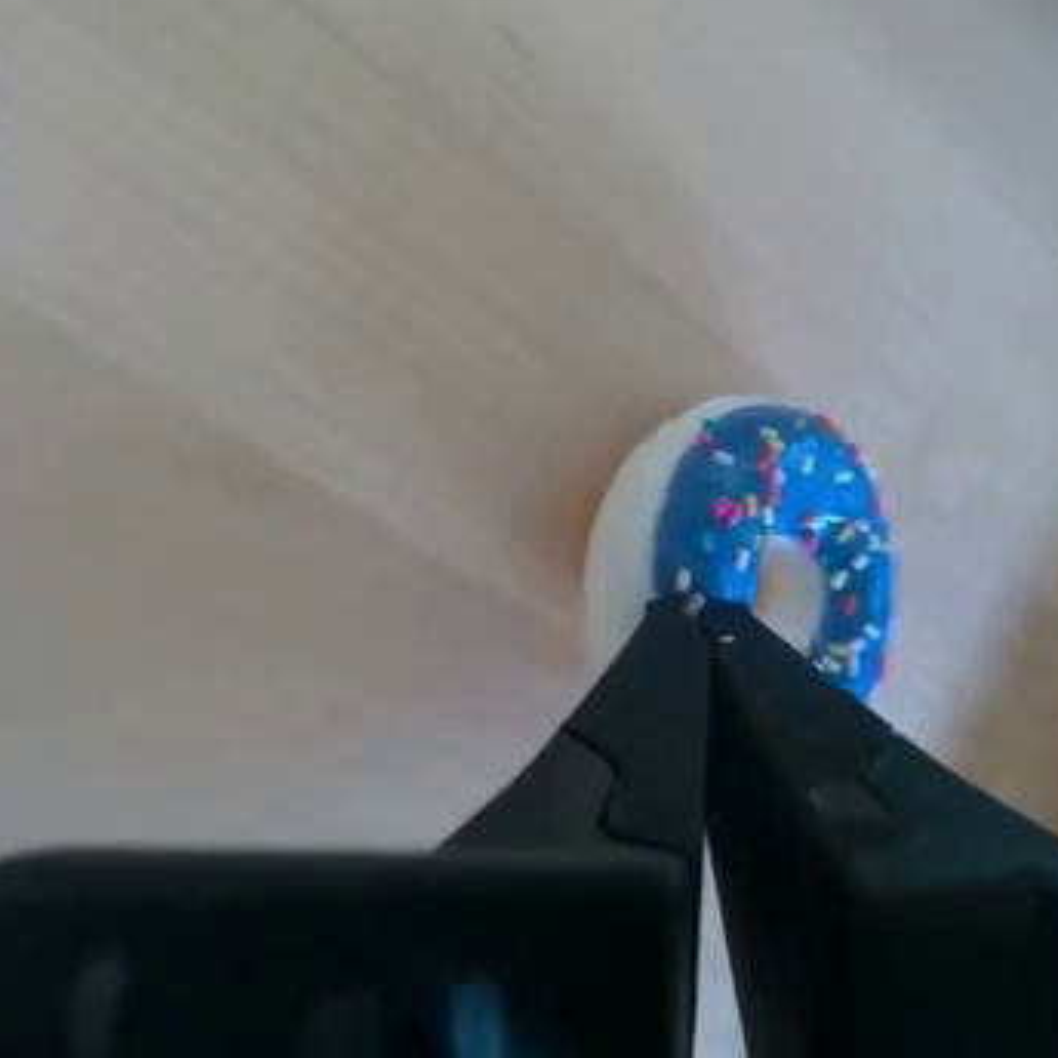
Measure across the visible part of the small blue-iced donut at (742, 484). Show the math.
True span ≈ 4.1 cm
Opposite edges: (597, 526), (890, 557)
Span in the image = √((890 - 597)² + (557 - 526)²) = 295 px
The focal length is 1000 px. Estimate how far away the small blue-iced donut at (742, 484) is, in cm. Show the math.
Depth = focal length · true span / span in the image = 1000 · 4.1 / 295 = 13.9 cm
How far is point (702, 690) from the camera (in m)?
0.08
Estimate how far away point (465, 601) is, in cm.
13.3
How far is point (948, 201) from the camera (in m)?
0.16
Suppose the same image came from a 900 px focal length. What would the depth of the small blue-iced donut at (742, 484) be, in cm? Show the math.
Depth = focal length · true span / span in the image = 900 · 4.1 / 295 = 12.5 cm
